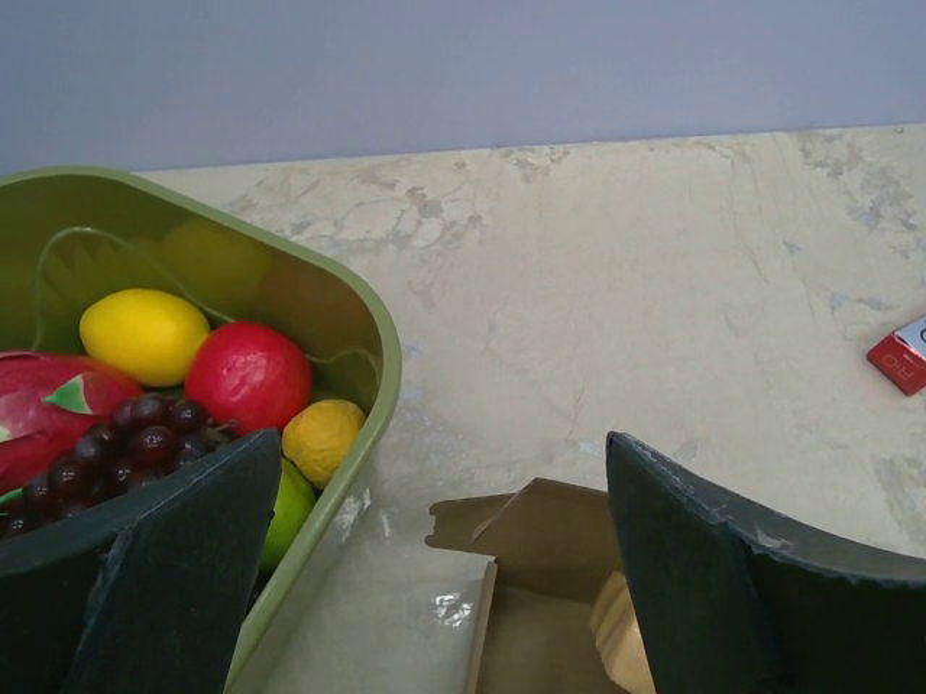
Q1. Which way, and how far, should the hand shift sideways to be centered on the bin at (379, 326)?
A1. Probably 1.5 inches left.

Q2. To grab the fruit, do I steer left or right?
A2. Looks like left.

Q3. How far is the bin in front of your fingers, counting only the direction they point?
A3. 4.6 inches more.

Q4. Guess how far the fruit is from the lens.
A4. The fruit sits about 13.4 inches away.

